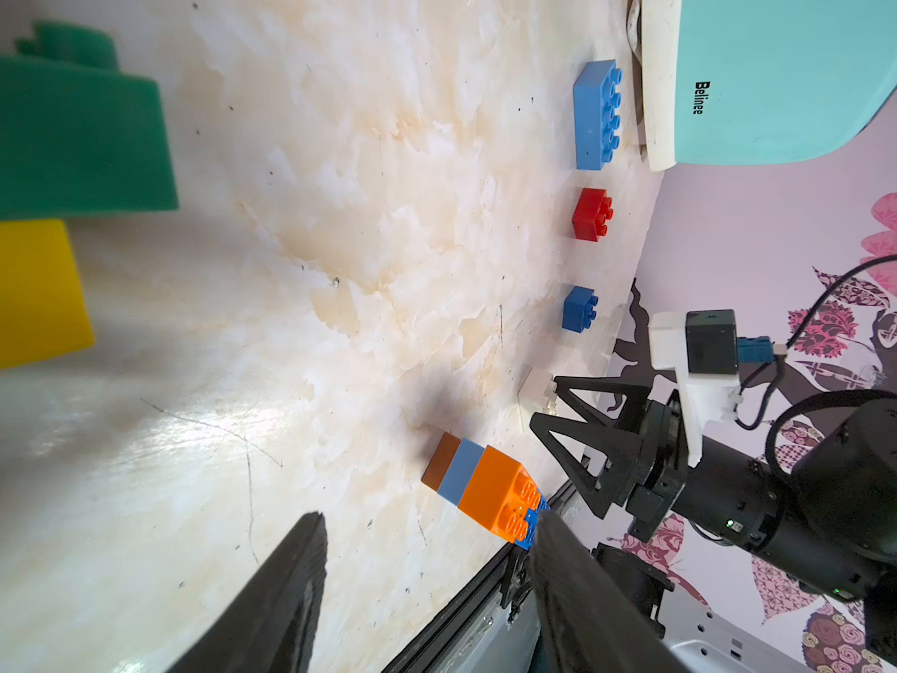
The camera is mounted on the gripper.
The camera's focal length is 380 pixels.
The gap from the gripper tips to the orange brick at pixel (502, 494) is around three inches.
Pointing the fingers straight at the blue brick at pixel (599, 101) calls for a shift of five inches to the right and four inches up.
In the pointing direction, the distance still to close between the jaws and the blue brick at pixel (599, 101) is nine inches.
